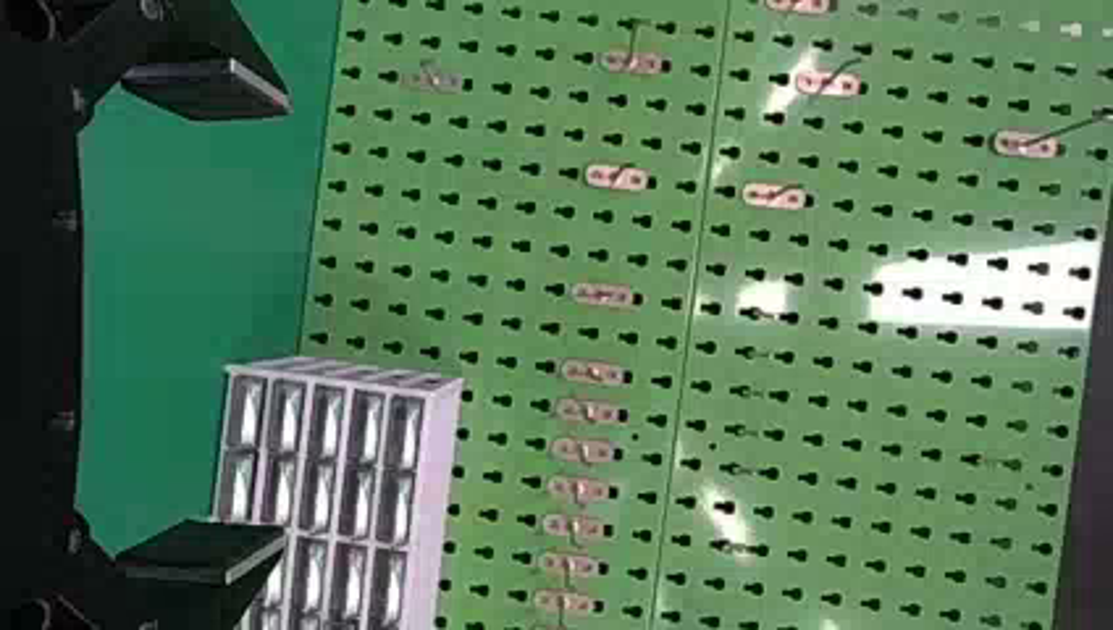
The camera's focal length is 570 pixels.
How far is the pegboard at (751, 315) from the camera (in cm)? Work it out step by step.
Real span ≈ 103.6 cm
Opposite edges: (305, 315), (1088, 315)
Span in pixels = 1088 - 305 = 783 px
Depth = focal length × real span / span in pixels = 570 × 103.6 / 783 = 75.4 cm
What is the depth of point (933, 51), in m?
0.709
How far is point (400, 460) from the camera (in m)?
0.580
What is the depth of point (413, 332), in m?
0.737
